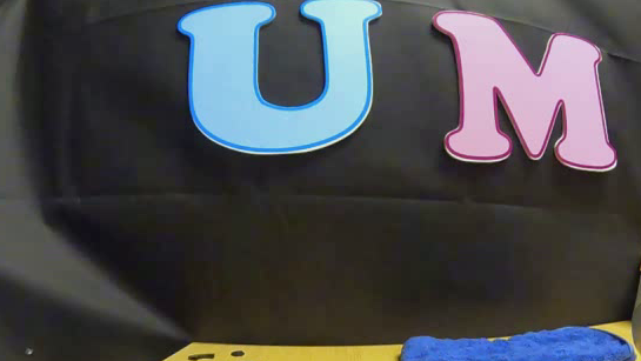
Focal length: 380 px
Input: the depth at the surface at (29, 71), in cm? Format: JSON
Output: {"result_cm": 59.7}
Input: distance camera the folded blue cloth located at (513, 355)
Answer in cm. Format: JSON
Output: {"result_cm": 41.8}
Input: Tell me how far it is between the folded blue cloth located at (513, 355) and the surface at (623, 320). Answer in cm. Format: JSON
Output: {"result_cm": 43.2}
